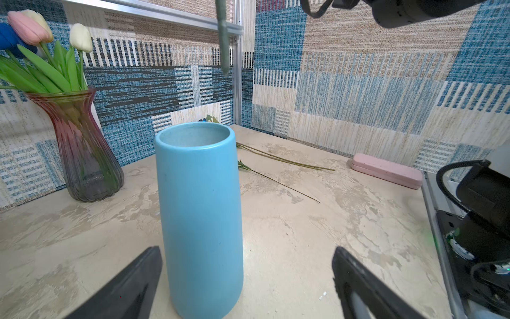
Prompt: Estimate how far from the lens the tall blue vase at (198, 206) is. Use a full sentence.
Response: The tall blue vase at (198, 206) sits 15.4 cm from the camera.

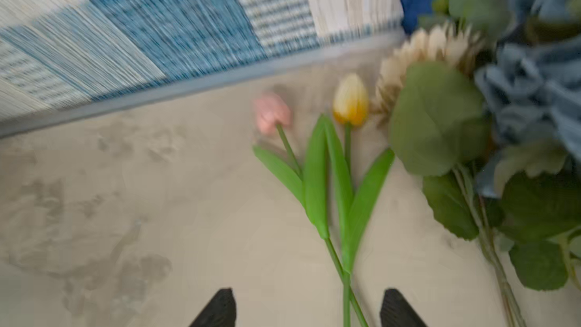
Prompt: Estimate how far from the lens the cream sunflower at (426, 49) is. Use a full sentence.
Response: The cream sunflower at (426, 49) sits 18.3 cm from the camera.

